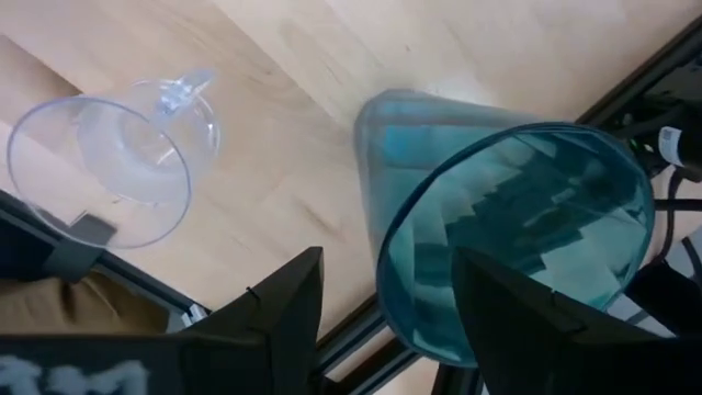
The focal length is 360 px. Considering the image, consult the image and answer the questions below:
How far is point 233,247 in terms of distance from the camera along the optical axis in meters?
0.28

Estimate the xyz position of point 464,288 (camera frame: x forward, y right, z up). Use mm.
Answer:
(94, 30, -23)

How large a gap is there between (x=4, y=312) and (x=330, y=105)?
1.487 ft

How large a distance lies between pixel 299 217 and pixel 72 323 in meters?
0.34

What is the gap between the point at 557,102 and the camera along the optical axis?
26.6 centimetres

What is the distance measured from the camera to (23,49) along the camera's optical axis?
202mm

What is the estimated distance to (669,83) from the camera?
236mm

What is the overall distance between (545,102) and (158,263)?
32.1 centimetres

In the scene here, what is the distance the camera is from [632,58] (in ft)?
0.85

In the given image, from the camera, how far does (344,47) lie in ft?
0.75

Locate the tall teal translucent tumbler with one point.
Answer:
(516, 209)

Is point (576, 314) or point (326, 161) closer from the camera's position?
point (576, 314)

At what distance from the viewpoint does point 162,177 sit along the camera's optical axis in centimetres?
24.4

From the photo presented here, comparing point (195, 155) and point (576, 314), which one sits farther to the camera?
point (195, 155)

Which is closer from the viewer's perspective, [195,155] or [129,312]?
[195,155]

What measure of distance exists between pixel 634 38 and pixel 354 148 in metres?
0.22

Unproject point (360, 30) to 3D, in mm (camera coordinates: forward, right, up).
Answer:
(224, 5, 108)

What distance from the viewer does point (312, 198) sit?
269mm
